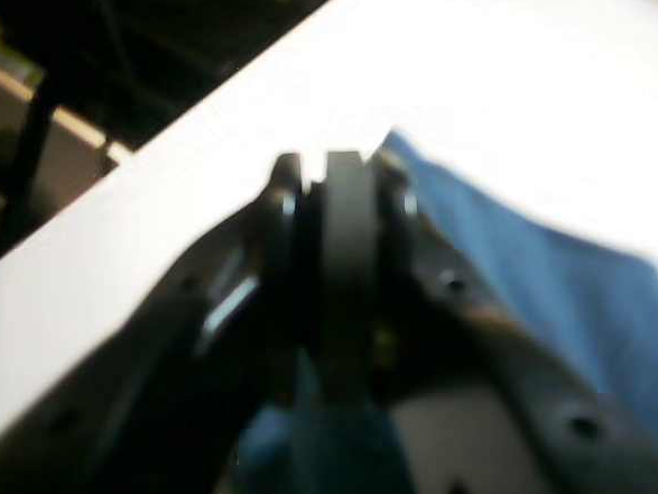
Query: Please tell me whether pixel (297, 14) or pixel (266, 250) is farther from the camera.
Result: Pixel (297, 14).
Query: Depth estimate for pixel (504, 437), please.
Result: Around 66 mm.
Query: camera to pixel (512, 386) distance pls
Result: Around 67 mm.
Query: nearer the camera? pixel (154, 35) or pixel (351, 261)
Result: Pixel (351, 261).
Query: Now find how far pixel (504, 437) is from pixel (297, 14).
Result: Around 917 mm.
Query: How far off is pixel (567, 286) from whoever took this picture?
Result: Around 365 mm.
